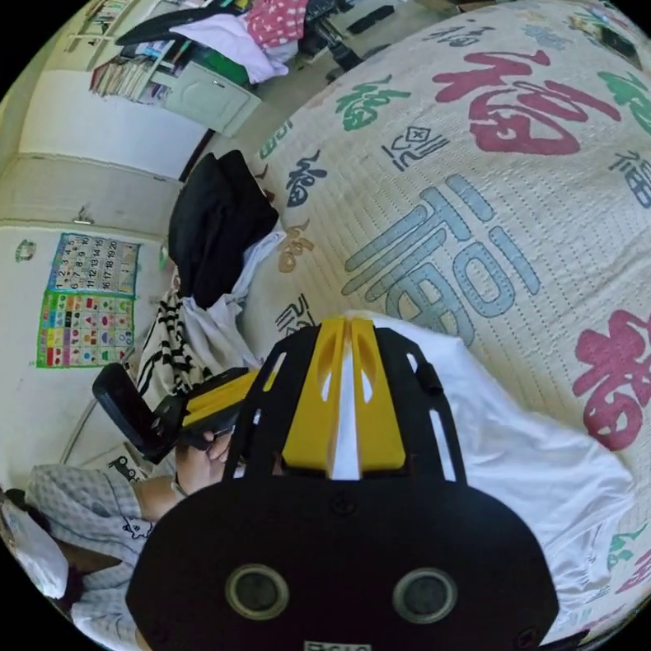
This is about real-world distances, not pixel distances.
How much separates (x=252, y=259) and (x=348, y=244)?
0.159 meters

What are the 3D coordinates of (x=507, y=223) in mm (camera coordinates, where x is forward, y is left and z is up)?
(150, -155, 89)

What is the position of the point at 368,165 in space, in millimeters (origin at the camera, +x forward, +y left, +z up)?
(237, -48, 193)

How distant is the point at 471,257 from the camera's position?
173 mm

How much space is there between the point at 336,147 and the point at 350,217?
127 mm

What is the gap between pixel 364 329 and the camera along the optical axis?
0.111m

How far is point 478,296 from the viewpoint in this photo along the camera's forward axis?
17.2cm

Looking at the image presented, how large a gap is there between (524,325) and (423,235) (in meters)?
0.124

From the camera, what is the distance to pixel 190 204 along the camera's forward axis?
0.919 feet

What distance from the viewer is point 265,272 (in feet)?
1.123

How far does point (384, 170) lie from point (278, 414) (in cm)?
26.8

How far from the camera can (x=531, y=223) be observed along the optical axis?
136 millimetres

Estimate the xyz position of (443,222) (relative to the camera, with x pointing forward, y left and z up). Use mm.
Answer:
(185, -108, 96)

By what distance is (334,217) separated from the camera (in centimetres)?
26.4

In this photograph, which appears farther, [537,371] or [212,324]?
[212,324]

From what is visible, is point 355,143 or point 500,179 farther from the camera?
point 355,143

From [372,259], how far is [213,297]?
24.1 centimetres

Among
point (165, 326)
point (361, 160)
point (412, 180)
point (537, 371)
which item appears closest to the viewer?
point (537, 371)

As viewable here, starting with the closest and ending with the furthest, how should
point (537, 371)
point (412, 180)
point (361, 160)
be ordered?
point (537, 371) < point (412, 180) < point (361, 160)

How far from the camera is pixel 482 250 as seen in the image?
0.166 m

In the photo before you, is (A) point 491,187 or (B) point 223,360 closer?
(A) point 491,187

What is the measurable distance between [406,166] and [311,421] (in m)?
0.261

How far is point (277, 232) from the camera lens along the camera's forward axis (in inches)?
12.19
